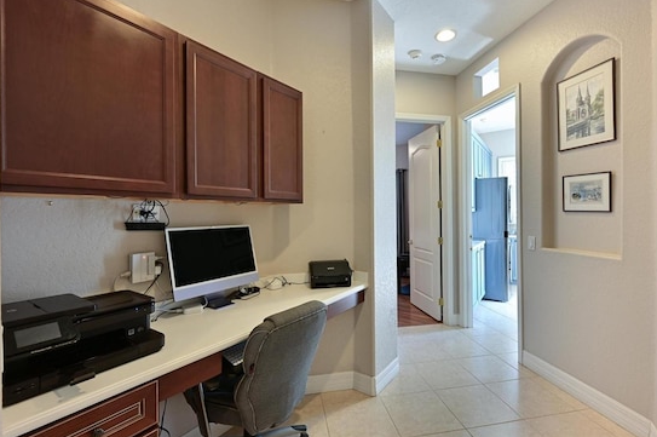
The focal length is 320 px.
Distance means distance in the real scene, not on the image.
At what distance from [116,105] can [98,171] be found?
272 mm

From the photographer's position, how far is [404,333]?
352cm

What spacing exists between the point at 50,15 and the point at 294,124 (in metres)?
1.26

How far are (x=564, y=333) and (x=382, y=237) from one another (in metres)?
1.50

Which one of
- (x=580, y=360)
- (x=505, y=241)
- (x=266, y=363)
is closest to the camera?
(x=266, y=363)

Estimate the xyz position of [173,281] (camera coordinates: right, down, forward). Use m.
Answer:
(-0.77, 0.31, 1.68)

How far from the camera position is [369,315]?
7.85ft

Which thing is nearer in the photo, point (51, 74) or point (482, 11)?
point (51, 74)

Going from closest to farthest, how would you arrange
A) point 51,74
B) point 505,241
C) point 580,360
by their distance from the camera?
point 51,74 → point 580,360 → point 505,241

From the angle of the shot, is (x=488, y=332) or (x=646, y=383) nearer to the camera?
(x=646, y=383)

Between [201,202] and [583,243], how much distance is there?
102 inches

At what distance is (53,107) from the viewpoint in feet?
3.79

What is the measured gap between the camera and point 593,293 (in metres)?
2.06

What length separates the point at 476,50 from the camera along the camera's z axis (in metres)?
3.08

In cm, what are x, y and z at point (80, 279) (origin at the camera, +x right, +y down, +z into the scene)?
(-107, 26, 147)

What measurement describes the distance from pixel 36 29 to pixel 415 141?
12.2ft

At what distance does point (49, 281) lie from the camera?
138 cm

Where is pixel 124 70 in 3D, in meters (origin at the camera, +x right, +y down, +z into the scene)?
(-0.81, -0.59, 1.33)

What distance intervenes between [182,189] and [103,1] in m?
0.76

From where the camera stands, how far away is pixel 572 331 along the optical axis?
7.30ft

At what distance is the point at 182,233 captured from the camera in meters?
1.78

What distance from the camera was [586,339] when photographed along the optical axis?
2.13 m
